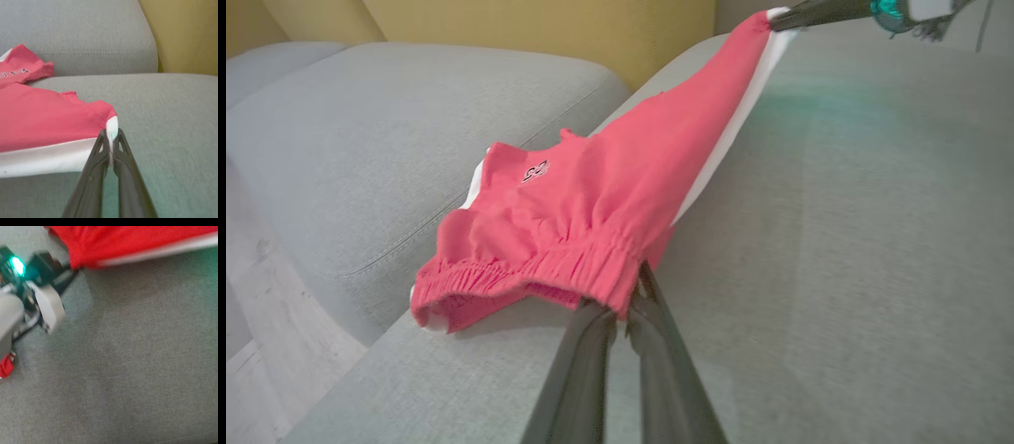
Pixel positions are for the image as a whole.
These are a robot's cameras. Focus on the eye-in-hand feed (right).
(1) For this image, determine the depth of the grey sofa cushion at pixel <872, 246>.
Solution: 0.178 meters
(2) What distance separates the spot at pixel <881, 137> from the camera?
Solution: 0.243 meters
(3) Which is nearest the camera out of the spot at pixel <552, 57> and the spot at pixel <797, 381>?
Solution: The spot at pixel <797, 381>
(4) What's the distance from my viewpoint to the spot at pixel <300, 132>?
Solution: 0.497 meters
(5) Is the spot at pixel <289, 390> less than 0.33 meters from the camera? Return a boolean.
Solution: False
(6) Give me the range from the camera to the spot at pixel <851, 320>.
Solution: 0.153 meters
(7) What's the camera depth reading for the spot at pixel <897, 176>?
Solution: 0.212 meters
